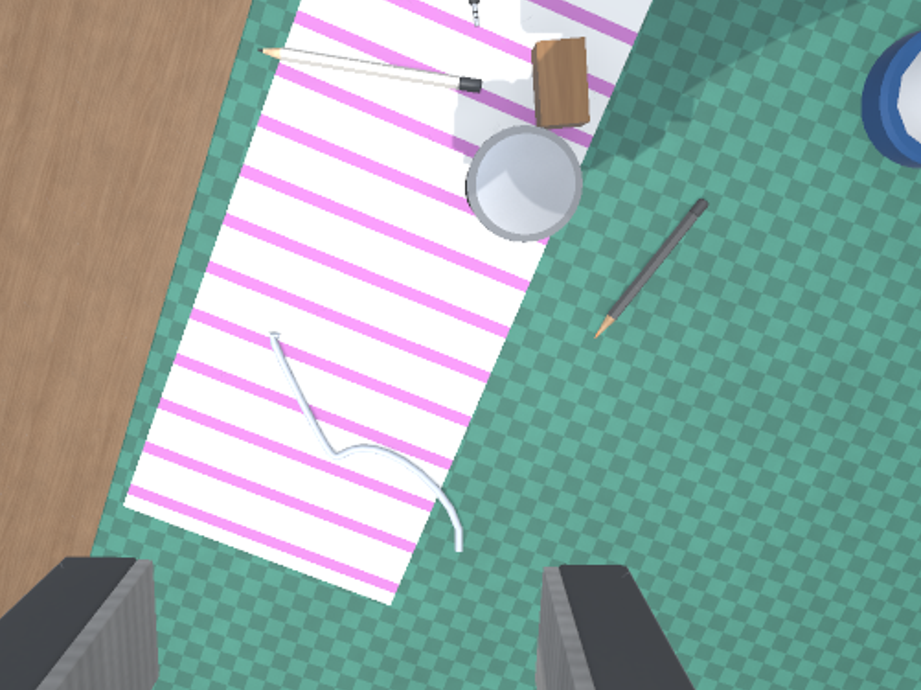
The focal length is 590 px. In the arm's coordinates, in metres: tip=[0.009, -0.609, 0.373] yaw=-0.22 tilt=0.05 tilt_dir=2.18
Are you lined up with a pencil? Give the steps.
Pencil: at (375, 69)
Spot straight below the gripper: (438, 276)
Error right in the image ≈ -0.044 m
Error up in the image ≈ 0.135 m
Image right, in the arm's axes = (cos(yaw), sin(yaw)) = (cos(-0.22), sin(-0.22)) = (0.976, -0.218)
Image up, in the arm's axes = (-sin(yaw), cos(yaw)) = (0.218, 0.976)
Move = error right · image right + error up · image up = -0.044 · (0.976, -0.218) + 0.135 · (0.218, 0.976) = (-0.014, 0.141) m
Target = tip + move = (0.009, -0.609) + (-0.014, 0.141) = (-0.005, -0.468) m
Length of the move = √((-0.014)² + 0.141²) = 0.142 m
Lined up (within 0.02 m)? 0.142 ≥ 0.02, so no
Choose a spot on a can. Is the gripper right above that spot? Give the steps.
Can: at (524, 183)
Spot straight below the gripper: (438, 276)
Error right in the image ≈ 0.042 m
Error up in the image ≈ 0.064 m
Image right, in the arm's axes = (cos(yaw), sin(yaw)) = (cos(-0.22), sin(-0.22)) = (0.976, -0.218)
Image up, in the arm's axes = (-sin(yaw), cos(yaw)) = (0.218, 0.976)
Move = error right · image right + error up · image up = 0.042 · (0.976, -0.218) + 0.064 · (0.218, 0.976) = (0.055, 0.053) m
Target = tip + move = (0.009, -0.609) + (0.055, 0.053) = (0.064, -0.556) m
Length of the move = √(0.055² + 0.053²) = 0.076 m
Lined up (within 0.02 m)? 0.076 ≥ 0.02, so no
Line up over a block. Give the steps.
Block: at (561, 83)
Spot straight below the gripper: (438, 276)
Error right in the image ≈ 0.072 m
Error up in the image ≈ 0.127 m
Image right, in the arm's axes = (cos(yaw), sin(yaw)) = (cos(-0.22), sin(-0.22)) = (0.976, -0.218)
Image up, in the arm's axes = (-sin(yaw), cos(yaw)) = (0.218, 0.976)
Move = error right · image right + error up · image up = 0.072 · (0.976, -0.218) + 0.127 · (0.218, 0.976) = (0.098, 0.108) m
Target = tip + move = (0.009, -0.609) + (0.098, 0.108) = (0.107, -0.501) m
Length of the move = √(0.098² + 0.108²) = 0.146 m
Lined up before the move (within 0.02 m)? 0.146 ≥ 0.02, so no
